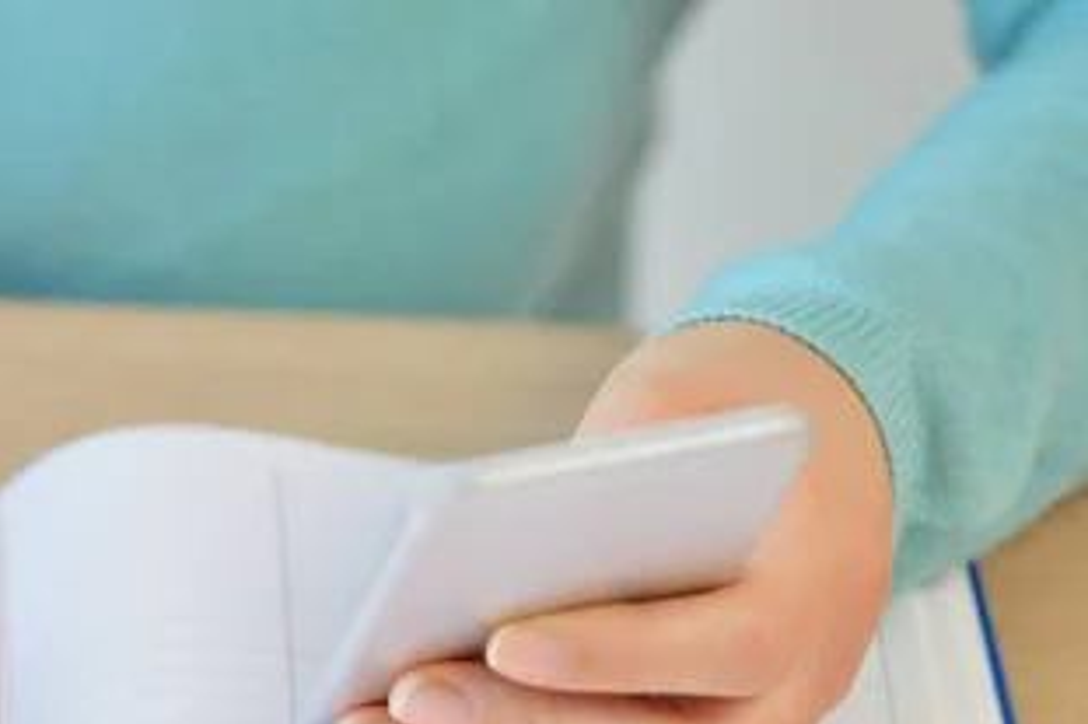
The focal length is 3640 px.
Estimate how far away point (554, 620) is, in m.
0.552
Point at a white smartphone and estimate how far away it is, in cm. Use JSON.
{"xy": [561, 540], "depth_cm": 53.3}
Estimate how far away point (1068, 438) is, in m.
0.644
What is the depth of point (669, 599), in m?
0.563
